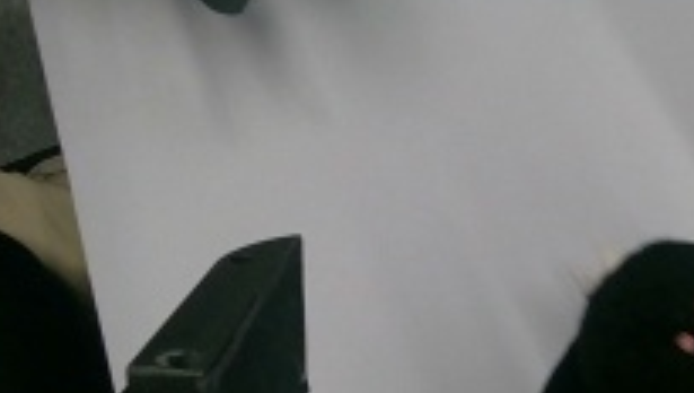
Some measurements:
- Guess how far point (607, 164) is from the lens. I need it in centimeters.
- I'd say 29.6 cm.
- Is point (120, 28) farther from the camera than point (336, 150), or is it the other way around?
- The more distant is point (120, 28).
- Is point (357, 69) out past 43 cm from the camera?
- no
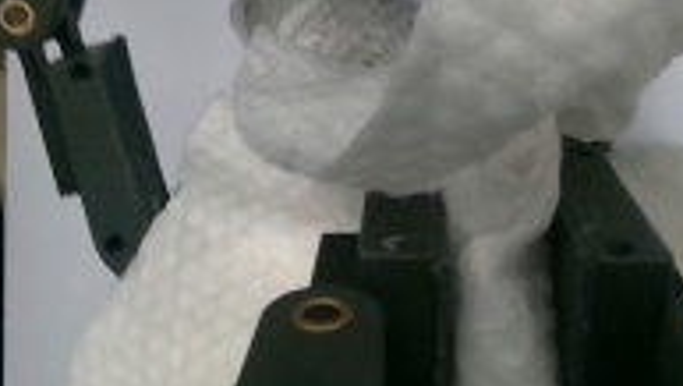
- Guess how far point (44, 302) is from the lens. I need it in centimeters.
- I'd say 24.0 cm.
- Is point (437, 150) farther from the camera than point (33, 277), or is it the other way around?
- The more distant is point (33, 277).
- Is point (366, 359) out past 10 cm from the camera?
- no
